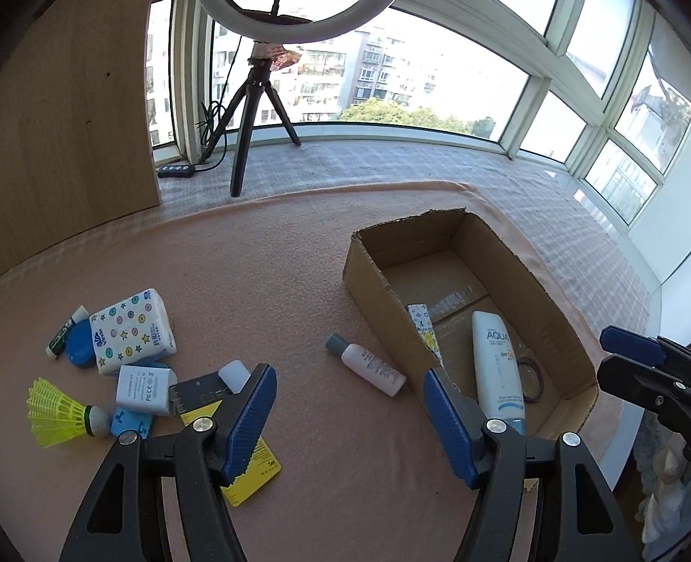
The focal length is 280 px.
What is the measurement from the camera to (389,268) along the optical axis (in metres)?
0.301

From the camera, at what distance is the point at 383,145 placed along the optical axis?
0.541 metres

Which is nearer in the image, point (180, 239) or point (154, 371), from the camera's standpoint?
point (154, 371)

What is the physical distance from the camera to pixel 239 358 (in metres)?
0.214

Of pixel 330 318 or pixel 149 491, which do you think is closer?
pixel 149 491

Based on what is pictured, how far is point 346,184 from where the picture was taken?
0.403m

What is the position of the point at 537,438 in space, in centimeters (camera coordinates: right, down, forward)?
(6.1, 4.9, 6.2)

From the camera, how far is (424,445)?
0.631 ft

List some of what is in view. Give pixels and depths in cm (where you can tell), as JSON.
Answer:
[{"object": "dark hair tie", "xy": [532, 378]}, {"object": "white AQUA sunscreen tube", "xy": [498, 367], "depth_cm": 20.9}, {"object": "grey cap", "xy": [336, 345], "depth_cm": 22.5}, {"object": "patterned lighter", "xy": [423, 326]}, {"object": "open cardboard box", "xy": [376, 276], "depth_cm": 21.6}]

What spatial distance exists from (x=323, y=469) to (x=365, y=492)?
1.45 inches

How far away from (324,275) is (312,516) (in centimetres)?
22.3

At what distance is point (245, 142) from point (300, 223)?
14.3cm

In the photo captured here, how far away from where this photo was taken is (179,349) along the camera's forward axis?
20.6 centimetres

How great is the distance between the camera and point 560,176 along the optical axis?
873 millimetres

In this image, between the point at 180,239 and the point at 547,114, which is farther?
the point at 547,114

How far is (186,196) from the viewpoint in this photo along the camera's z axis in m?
0.338

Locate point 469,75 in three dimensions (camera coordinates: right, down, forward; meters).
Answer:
(0.315, -0.540, 0.523)

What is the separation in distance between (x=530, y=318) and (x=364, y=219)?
23.8 centimetres
